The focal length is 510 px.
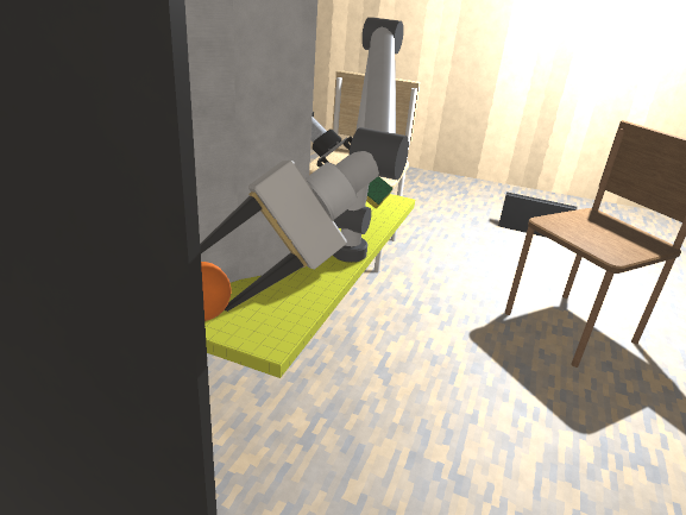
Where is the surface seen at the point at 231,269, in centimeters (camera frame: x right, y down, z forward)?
(-22.9, 2.4, 105.4)

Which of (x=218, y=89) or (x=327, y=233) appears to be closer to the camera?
(x=327, y=233)

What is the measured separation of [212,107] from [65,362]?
0.463m

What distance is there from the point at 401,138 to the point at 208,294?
0.331m

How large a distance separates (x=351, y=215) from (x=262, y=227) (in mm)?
208

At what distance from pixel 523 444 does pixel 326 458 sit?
2.088 feet

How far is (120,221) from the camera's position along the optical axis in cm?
53.3

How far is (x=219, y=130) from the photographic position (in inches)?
35.73

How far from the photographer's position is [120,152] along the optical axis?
49.4 cm

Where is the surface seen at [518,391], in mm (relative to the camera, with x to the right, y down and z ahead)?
(638, 487, 1833)

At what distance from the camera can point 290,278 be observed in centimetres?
110.5

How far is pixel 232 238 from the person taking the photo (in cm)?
102.4

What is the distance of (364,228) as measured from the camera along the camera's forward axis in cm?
116.4

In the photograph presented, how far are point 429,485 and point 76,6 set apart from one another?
141.9 cm

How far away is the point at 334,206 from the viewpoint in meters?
0.690

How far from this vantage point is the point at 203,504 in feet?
2.311

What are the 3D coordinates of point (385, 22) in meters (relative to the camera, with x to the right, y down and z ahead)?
(0.086, -0.474, 1.030)

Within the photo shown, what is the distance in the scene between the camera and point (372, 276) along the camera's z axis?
8.132 ft

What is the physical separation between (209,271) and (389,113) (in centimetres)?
36.3
